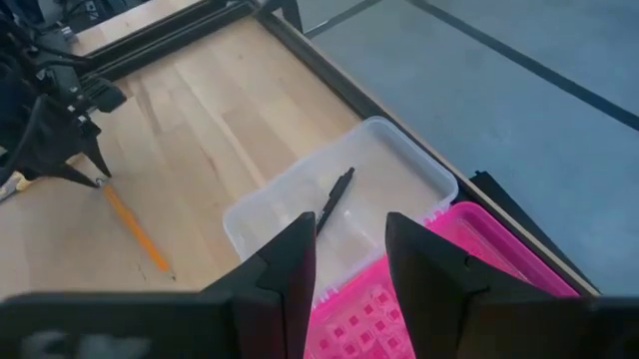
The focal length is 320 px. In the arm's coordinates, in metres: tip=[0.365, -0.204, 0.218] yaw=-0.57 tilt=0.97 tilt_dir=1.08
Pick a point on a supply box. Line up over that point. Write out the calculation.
Supply box: at (400, 171)
Spot straight below the gripper: (362, 338)
Error right in the picture ≈ 0.058 m
Error up in the picture ≈ 0.176 m
Picture right, in the arm's axes = (cos(yaw), sin(yaw)) = (cos(-0.57), sin(-0.57)) = (0.842, -0.540)
Picture up, in the arm's axes = (-sin(yaw), cos(yaw)) = (0.540, 0.842)
Move = error right · picture right + error up · picture up = 0.058 · (0.842, -0.540) + 0.176 · (0.540, 0.842) = (0.144, 0.117) m
Target = tip + move = (0.365, -0.204) + (0.144, 0.117) = (0.509, -0.087) m
Length of the move = √(0.144² + 0.117²) = 0.186 m
Lined up before the move (within 0.02 m)? 0.186 ≥ 0.02, so no
